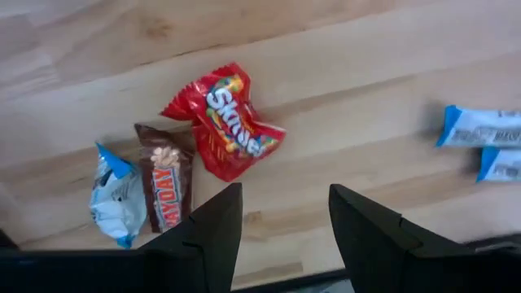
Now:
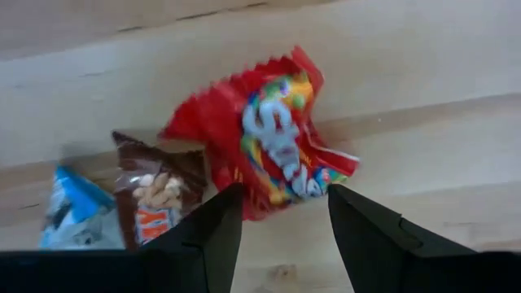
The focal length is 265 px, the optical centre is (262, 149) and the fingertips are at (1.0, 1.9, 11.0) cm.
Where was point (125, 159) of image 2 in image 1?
[144, 139]
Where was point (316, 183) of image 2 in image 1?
[256, 142]
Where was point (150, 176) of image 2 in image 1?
[160, 148]
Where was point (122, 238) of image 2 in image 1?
[143, 190]
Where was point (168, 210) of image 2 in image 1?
[172, 168]
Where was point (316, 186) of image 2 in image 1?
[255, 143]
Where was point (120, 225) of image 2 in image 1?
[142, 182]
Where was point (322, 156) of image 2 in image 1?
[260, 127]
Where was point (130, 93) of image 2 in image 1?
[145, 99]
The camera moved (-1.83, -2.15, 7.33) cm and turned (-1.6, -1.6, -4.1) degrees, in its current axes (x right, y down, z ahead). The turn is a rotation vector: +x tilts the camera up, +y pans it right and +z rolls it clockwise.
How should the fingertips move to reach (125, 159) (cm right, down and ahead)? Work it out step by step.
Match in image 1: (144, 139)
Lens distortion: small
Corrected for the turn = (144, 139) rotated by (1.6, 1.6, 4.1) degrees = (154, 124)
Disparity in y = 124 - 159 = -35 px
Pixels from centre = 124 - 149 = -25 px
Depth = (focal length * move down - pixels from centre * move ahead) / disparity = (265 * (-2.15) - (-25) * 7.33) / (-35) = (-569.75 - (-183.25)) / (-35) = -386.5 / (-35) = 11.0 cm
Right of the camera = (x - centre x) * depth / focal length = (125 - 262) * 11.0 / 265 = -5.7 cm
Down from the camera = (y - centre y) * depth / focal length = (159 - 149) * 11.0 / 265 = 0.4 cm
From the fingertips = (right, down, depth) - fingertips = (-5.7, 0.4, 11.0) - (1.0, 1.9, 11.0) = (-6.7, -1.5, 0.0) cm
Would closing now pinch that exact spot? no
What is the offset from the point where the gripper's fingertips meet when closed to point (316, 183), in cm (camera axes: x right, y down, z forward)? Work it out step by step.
Match in image 1: (256, 142)
Lens distortion: small
Corrected for the turn = (256, 142) rotated by (1.6, 1.6, 4.1) degrees = (264, 134)
Disparity in x = 264 - 316 = -52 px
Pixels from centre = 264 - 262 = 2 px
Depth = (focal length * move right - pixels from centre * move ahead) / disparity = (265 * (-1.83) - 2 * 7.33) / (-52) = (-484.95 - 14.66) / (-52) = -499.61 / (-52) = 9.6 cm
Right of the camera = (x - centre x) * depth / focal length = (316 - 262) * 9.6 / 265 = 2.0 cm
Down from the camera = (y - centre y) * depth / focal length = (183 - 149) * 9.6 / 265 = 1.2 cm
From the fingertips = (right, down, depth) - fingertips = (2.0, 1.2, 9.6) - (1.0, 1.9, 11.0) = (1.0, -0.7, -1.4) cm
Would closing now pinch that exact spot? maybe
